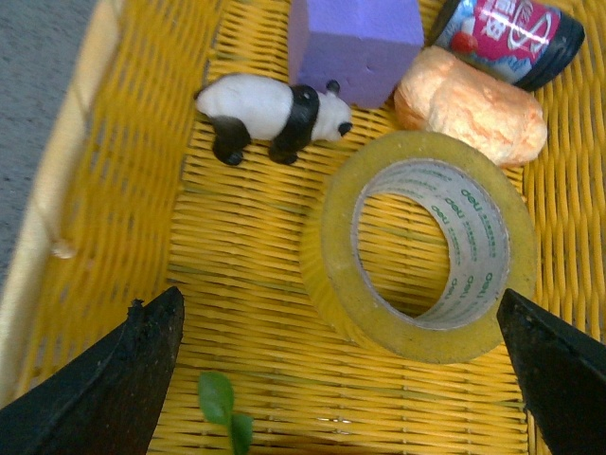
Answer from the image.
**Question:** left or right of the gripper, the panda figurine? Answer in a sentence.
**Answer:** The answer is left.

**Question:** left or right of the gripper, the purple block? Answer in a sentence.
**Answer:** The answer is right.

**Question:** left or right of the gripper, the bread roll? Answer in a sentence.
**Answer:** The answer is right.

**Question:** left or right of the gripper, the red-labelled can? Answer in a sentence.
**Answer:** The answer is right.

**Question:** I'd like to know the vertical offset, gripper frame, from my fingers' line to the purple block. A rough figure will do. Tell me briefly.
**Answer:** Target offset 6cm up.

